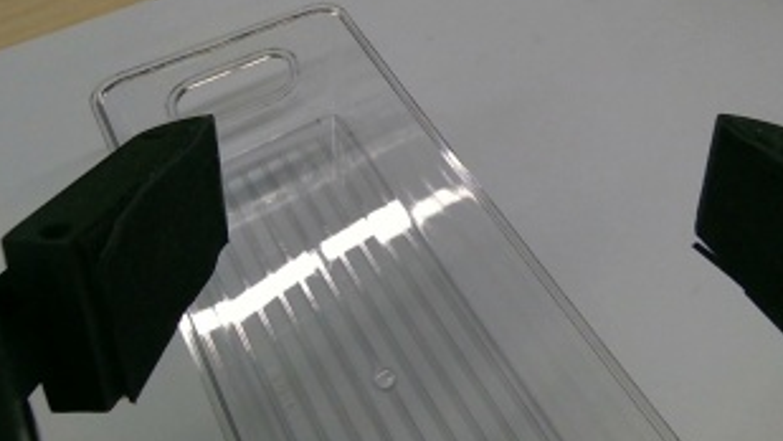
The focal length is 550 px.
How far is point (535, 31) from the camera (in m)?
0.33
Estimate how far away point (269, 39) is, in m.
0.23
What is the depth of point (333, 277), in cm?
23.7
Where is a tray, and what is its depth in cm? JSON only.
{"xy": [386, 328], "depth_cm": 22.8}
